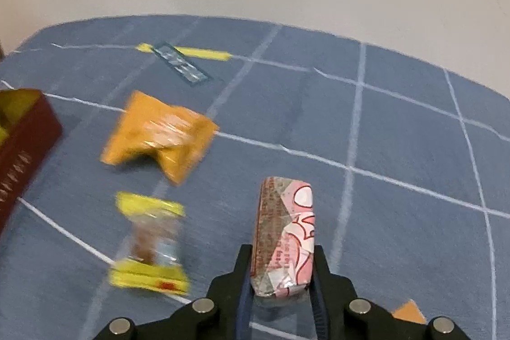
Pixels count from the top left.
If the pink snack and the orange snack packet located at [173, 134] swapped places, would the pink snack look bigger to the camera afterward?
no
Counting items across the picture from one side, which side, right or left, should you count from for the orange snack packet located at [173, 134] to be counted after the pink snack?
right
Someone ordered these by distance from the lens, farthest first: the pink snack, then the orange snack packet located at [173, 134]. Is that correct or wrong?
wrong
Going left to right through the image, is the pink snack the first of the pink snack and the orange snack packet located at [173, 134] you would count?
no
